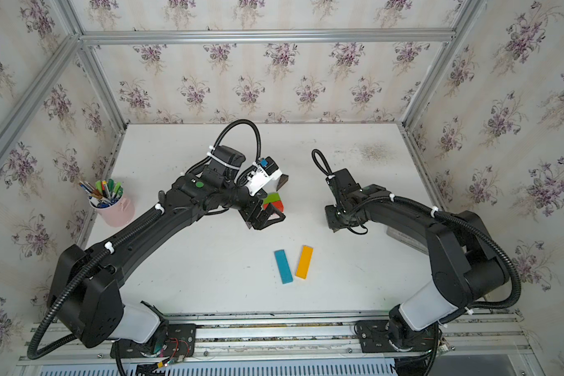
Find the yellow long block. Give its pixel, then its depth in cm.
(305, 255), 88.6 cm
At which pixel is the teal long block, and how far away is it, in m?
(280, 257), 0.872 m
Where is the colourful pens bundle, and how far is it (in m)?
(105, 192), 0.901 m
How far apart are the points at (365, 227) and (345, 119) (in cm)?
61.6
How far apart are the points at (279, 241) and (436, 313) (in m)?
0.452
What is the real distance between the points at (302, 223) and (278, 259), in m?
0.142
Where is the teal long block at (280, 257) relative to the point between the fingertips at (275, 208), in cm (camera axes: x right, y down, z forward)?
2.2, 16.1, 11.0
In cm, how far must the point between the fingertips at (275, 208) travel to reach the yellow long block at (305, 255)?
22.6
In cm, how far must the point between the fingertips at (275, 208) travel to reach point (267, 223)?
7.8
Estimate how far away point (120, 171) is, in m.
1.084
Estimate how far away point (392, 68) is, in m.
1.088
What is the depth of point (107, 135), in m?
1.161
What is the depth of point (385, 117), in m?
1.265
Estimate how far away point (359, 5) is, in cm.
92.9
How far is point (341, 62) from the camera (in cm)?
107.3
